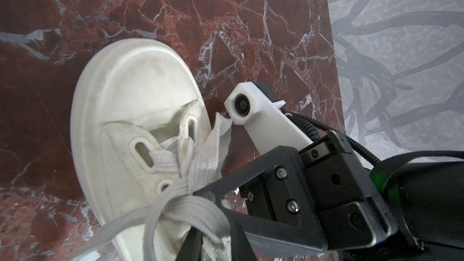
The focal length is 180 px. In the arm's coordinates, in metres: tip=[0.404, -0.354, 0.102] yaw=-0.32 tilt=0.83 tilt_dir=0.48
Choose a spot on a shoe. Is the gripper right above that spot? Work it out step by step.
Shoe: at (139, 118)
Going straight down, the gripper lands at: (215, 233)
Error right in the image ~ -0.031 m
Error up in the image ~ 0.060 m
Image right, in the arm's axes = (cos(yaw), sin(yaw)) = (cos(-0.32), sin(-0.32)) = (0.949, -0.315)
Image up, in the arm's axes = (-sin(yaw), cos(yaw)) = (0.315, 0.949)
Move = error right * image right + error up * image up = -0.031 * (0.949, -0.315) + 0.060 * (0.315, 0.949) = (-0.011, 0.067) m
New position = tip + move = (0.404, -0.354) + (-0.011, 0.067) = (0.393, -0.287) m
Distance to move = sqrt((-0.011)**2 + 0.067**2) = 0.068 m
Lined up (within 0.02 m)? 0.068 >= 0.02, so no
